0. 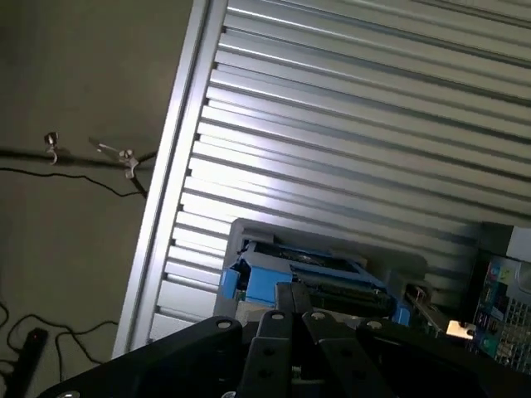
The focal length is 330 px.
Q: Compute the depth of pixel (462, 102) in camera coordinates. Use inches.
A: 13.7 inches.
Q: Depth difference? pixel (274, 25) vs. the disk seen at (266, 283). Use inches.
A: 6.1 inches.
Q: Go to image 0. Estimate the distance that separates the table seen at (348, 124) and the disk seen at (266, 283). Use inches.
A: 8.8 inches.
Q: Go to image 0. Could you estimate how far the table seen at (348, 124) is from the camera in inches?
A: 13.9 inches.
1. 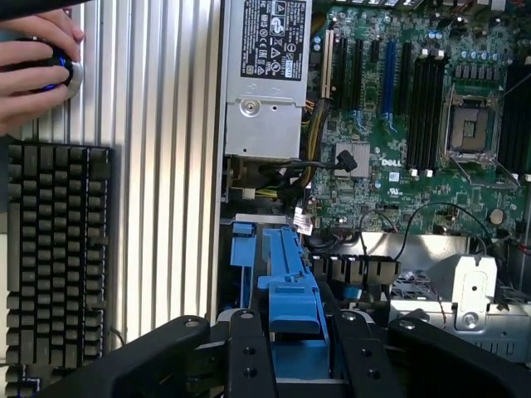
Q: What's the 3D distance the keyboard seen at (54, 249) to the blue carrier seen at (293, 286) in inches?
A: 15.7 inches.
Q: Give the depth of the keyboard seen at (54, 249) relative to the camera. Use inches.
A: 16.2 inches.
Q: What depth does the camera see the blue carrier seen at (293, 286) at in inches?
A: 5.1 inches.
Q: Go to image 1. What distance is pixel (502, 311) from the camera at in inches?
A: 14.5 inches.
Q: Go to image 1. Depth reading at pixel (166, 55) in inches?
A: 17.0 inches.
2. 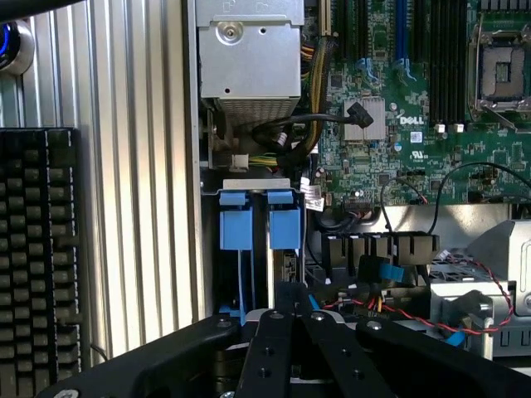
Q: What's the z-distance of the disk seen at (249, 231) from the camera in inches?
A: 8.7 inches.
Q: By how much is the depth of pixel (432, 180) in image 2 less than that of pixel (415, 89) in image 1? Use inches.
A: 2.2 inches.
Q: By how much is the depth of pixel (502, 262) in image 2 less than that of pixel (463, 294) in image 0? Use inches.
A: 2.2 inches.
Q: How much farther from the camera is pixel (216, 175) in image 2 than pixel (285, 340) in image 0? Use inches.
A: 6.0 inches.
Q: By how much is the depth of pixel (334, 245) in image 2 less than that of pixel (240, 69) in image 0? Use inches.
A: 2.8 inches.
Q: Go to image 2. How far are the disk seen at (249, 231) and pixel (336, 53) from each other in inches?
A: 9.2 inches.
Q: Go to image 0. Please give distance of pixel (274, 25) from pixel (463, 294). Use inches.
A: 14.0 inches.
